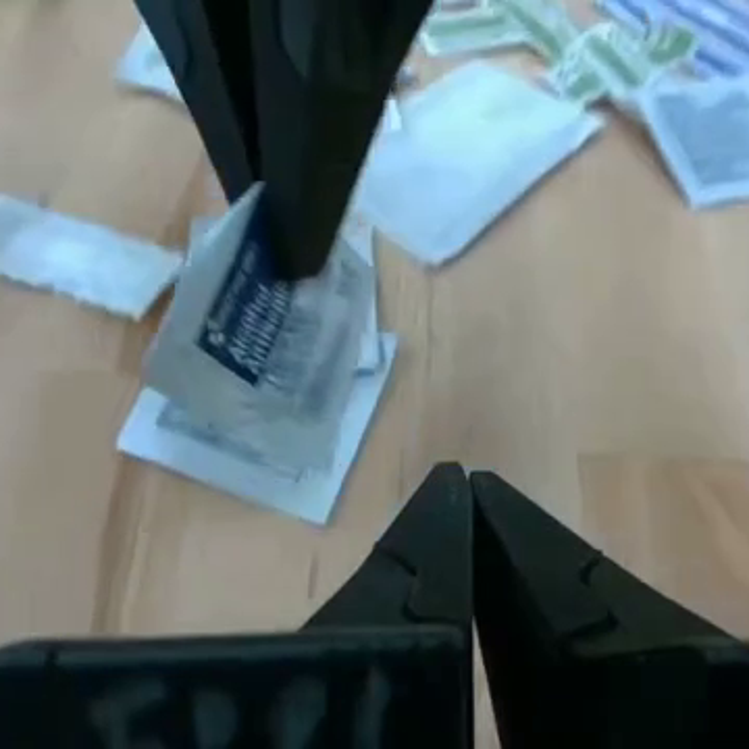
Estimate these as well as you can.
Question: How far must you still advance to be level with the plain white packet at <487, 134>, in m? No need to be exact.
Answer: Approx. 0.13 meters.

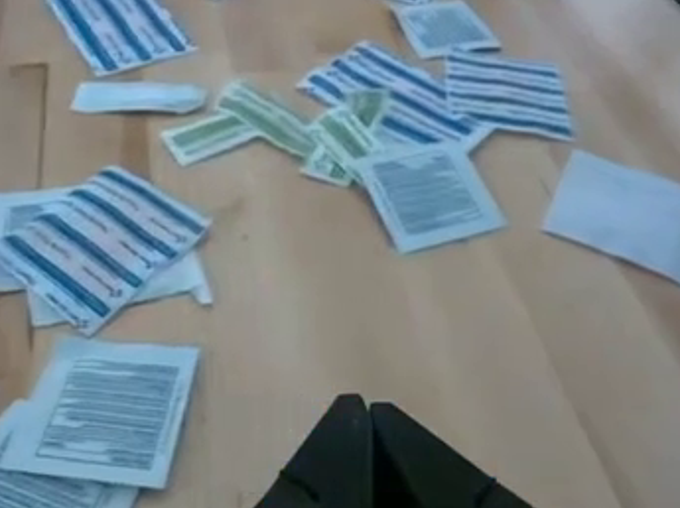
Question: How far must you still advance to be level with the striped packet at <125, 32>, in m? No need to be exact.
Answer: Approx. 0.26 meters.

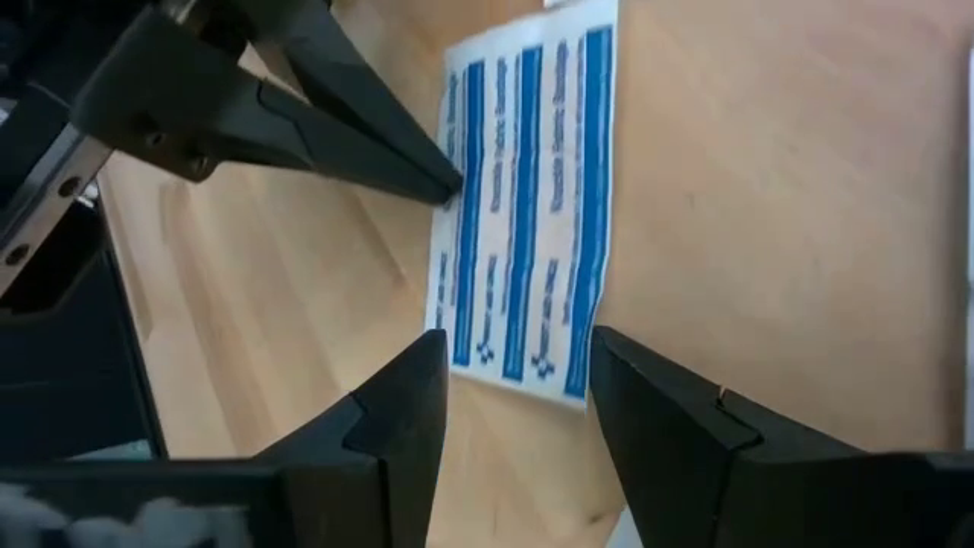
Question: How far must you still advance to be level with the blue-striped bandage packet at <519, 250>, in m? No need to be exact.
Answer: Approx. 0.02 meters.

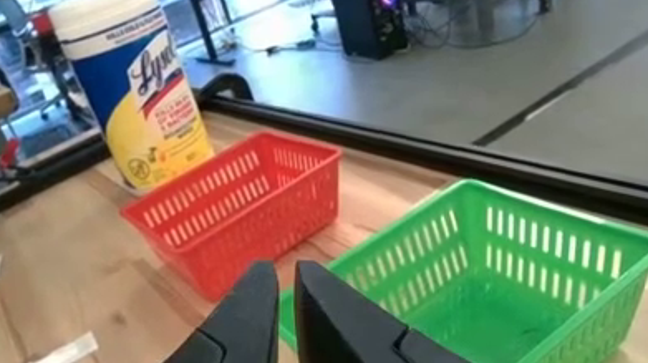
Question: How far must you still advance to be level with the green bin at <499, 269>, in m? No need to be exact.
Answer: Approx. 0.18 meters.

